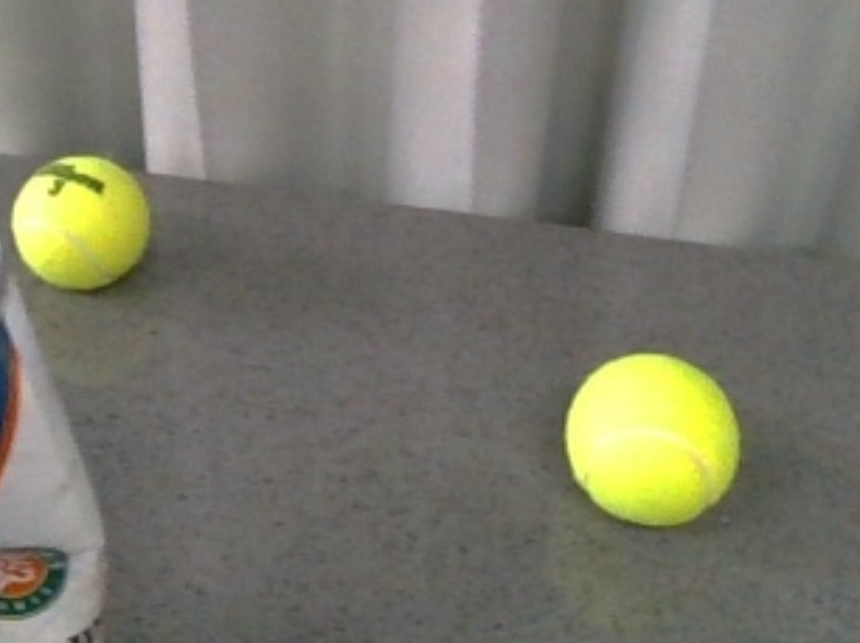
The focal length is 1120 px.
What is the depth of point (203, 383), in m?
0.530
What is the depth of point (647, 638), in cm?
41.2
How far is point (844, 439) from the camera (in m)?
0.504
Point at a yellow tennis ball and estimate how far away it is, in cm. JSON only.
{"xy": [653, 425], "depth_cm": 43.0}
